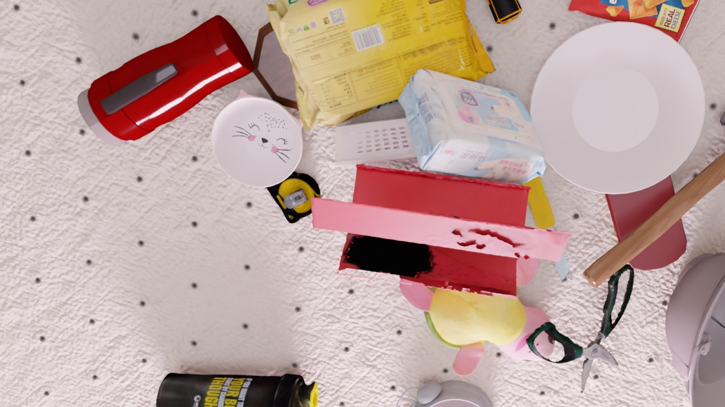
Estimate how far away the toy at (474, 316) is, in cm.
86.1
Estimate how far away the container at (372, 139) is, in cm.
80.2
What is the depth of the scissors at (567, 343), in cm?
87.3
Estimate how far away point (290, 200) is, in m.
0.827
